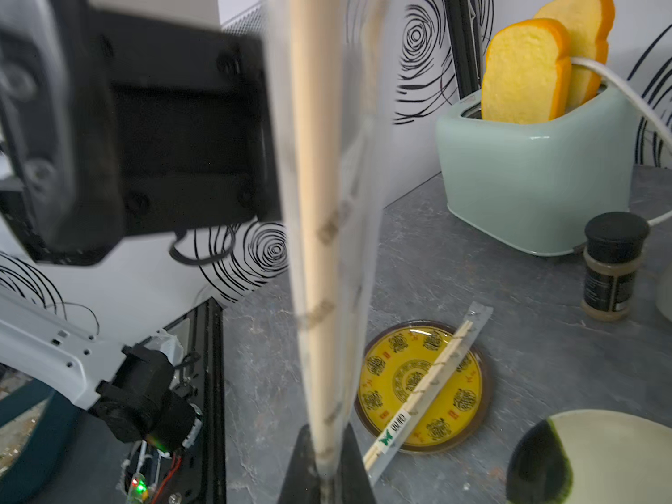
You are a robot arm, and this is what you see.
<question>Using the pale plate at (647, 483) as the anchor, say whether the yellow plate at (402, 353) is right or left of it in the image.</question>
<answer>Left</answer>
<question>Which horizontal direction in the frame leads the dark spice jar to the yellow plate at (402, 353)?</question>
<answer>Left</answer>
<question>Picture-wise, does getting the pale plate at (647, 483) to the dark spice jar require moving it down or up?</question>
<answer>Up</answer>
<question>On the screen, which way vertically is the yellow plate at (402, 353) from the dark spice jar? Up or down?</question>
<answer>Down</answer>
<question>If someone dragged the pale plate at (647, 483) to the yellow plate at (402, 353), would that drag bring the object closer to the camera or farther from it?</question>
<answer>Farther</answer>
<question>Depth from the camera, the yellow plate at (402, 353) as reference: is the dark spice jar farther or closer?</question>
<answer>Closer</answer>
